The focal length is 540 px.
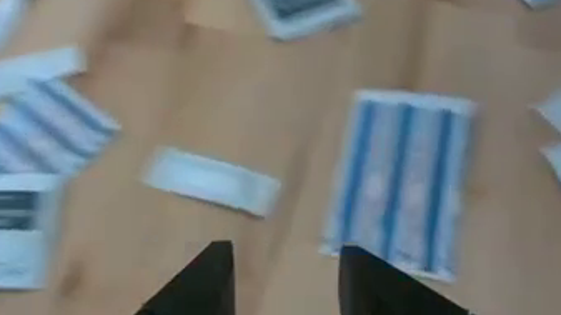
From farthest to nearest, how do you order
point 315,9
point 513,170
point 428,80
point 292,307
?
point 315,9
point 428,80
point 513,170
point 292,307

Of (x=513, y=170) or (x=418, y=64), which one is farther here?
(x=418, y=64)

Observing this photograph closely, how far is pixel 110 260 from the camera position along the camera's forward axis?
0.232 metres

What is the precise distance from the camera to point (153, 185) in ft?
0.822

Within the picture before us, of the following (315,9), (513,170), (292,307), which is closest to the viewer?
(292,307)

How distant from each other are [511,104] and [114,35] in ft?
0.692

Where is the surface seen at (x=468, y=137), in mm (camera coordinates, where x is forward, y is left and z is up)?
(258, -87, 9)

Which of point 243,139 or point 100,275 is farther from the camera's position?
point 243,139

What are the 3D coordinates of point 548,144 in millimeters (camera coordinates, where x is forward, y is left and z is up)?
(254, -122, 6)

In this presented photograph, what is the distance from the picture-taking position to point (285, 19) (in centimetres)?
29.9

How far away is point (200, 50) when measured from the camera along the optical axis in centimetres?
29.1

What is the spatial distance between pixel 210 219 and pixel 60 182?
0.077 m

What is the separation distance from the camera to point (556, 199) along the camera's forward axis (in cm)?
24.1

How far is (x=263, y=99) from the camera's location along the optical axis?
0.896 feet

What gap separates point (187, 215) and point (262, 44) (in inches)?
4.14

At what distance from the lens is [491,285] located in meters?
0.222

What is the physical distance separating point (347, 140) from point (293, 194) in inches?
1.48

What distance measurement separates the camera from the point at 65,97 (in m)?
0.278

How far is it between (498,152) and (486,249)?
0.159 feet

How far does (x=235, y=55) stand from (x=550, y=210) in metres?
0.167

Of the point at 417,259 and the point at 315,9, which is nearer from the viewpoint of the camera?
the point at 417,259

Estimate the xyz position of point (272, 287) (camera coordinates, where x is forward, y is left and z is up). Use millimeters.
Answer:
(225, 4, -54)

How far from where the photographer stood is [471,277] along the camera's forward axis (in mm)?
224
